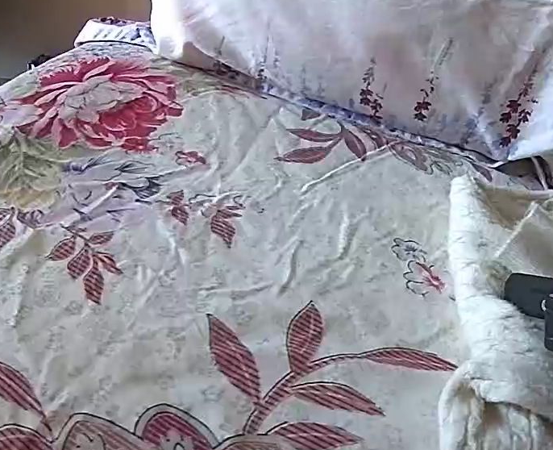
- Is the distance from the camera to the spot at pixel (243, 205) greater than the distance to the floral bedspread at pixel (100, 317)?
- Yes.
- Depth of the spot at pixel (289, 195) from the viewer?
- 27.4 centimeters.
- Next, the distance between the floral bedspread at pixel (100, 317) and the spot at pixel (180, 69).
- 23.1 centimeters.
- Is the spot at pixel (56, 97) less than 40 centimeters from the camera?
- Yes.
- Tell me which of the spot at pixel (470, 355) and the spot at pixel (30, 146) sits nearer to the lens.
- The spot at pixel (470, 355).
